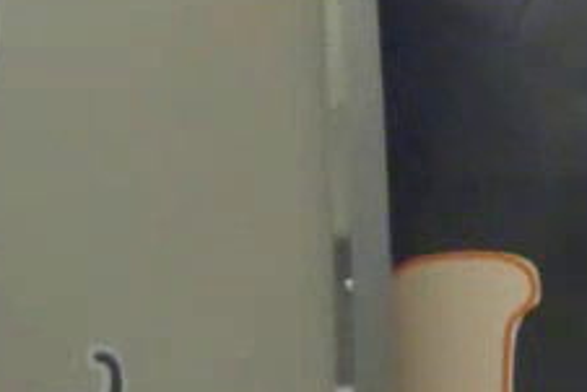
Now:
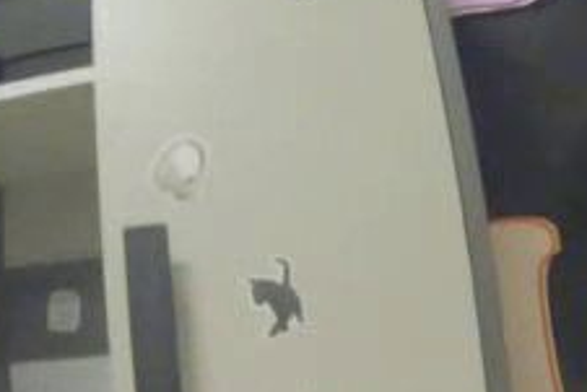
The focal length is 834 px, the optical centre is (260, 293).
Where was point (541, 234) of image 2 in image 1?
[516, 279]
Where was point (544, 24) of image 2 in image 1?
out of view
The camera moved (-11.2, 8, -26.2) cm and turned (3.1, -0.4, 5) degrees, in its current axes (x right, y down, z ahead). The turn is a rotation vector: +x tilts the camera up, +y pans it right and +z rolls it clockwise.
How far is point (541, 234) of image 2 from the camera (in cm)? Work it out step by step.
Same point in image 1: (516, 279)
Lens distortion: too large to triangulate
Depth ≈ 92.4 cm
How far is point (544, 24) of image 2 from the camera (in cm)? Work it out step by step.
Same point in image 1: out of view, so can't triangulate
Depth ≈ 94.1 cm
